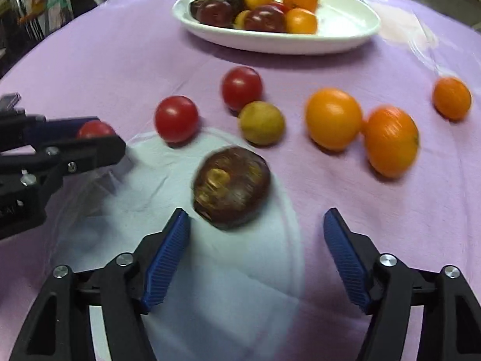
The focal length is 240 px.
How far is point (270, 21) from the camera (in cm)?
19.1
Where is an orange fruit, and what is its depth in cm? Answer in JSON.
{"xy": [334, 116], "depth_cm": 13.4}
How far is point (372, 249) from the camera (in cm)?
7.9
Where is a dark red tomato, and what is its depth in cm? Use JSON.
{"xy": [176, 118], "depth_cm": 14.0}
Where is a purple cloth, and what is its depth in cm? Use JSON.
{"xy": [141, 54], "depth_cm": 22.9}
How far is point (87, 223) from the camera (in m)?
0.116
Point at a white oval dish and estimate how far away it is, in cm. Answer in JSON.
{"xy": [347, 21], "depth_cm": 27.2}
